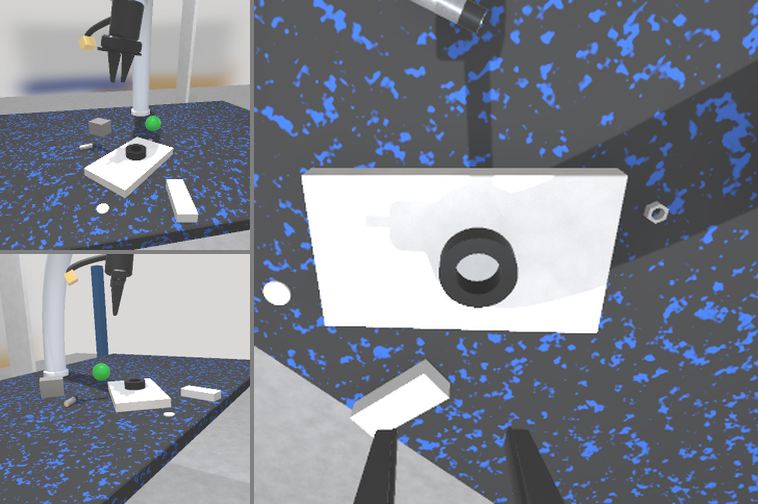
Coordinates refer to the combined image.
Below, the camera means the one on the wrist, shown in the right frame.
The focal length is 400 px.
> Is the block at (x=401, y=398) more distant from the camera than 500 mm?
no
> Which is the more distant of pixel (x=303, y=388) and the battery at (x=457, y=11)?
pixel (x=303, y=388)
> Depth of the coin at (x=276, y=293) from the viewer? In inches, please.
12.2 in
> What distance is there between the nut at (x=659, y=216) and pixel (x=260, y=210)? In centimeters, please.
29.7 cm
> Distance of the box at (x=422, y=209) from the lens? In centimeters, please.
27.3 cm
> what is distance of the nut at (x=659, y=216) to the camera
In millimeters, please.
313 mm
